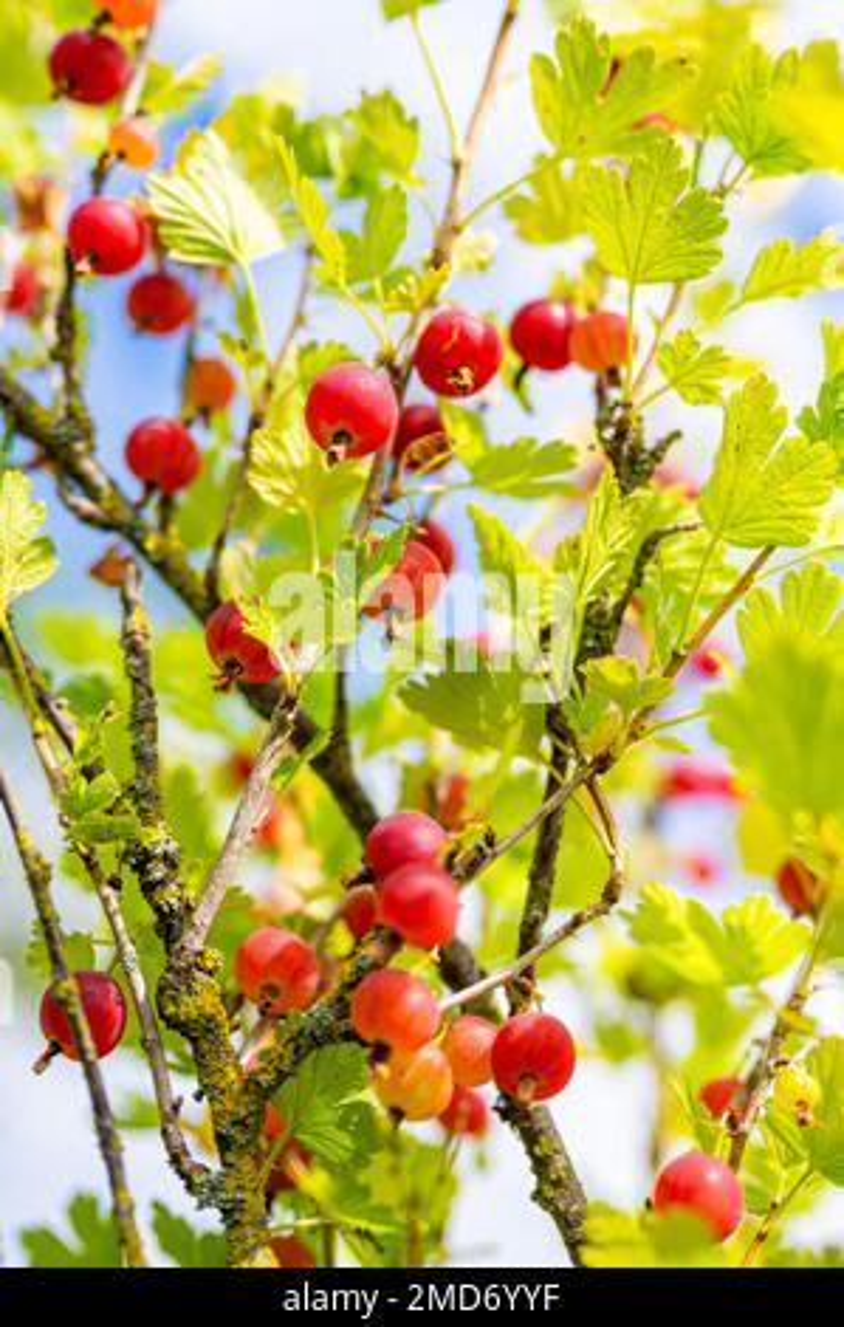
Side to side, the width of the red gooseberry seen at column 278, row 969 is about 15 millimetres.
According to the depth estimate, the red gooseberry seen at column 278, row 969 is 425 millimetres from the camera.
